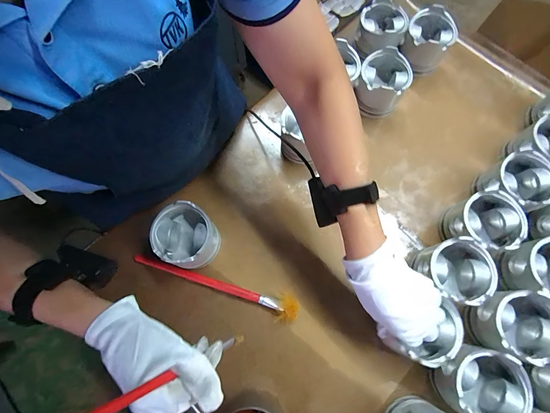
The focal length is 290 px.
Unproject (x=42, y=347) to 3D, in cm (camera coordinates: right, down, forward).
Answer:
(-111.7, 67.9, 139.3)

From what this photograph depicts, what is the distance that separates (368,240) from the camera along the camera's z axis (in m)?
0.344

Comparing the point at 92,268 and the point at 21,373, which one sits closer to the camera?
the point at 92,268

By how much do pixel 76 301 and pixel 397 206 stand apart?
0.497 m

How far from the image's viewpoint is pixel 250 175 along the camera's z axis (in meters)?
0.549

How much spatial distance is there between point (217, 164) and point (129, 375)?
369 mm

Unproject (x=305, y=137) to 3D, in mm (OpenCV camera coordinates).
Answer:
(38, -87, 366)

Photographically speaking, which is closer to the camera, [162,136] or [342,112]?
[162,136]

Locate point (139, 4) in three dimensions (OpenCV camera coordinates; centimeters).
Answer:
(-9.0, -13.4, 19.2)

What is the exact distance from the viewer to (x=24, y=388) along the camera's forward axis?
1.207 metres

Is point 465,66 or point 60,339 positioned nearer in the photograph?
point 465,66

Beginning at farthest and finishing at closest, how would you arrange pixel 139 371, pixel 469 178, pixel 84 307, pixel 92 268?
pixel 469 178
pixel 92 268
pixel 84 307
pixel 139 371

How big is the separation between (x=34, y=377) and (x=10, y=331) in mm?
255

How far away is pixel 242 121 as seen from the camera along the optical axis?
1.905 feet

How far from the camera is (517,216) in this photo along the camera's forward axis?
0.442m

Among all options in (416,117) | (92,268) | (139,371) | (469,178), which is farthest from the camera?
(416,117)

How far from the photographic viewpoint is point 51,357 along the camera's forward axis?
1.393 meters

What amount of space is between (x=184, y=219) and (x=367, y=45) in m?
0.475

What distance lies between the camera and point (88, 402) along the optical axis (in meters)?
1.354

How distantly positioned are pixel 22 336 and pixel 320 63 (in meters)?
1.790

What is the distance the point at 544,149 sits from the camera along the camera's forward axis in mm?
474

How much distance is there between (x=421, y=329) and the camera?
357 millimetres

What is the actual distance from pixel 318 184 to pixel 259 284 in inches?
7.86
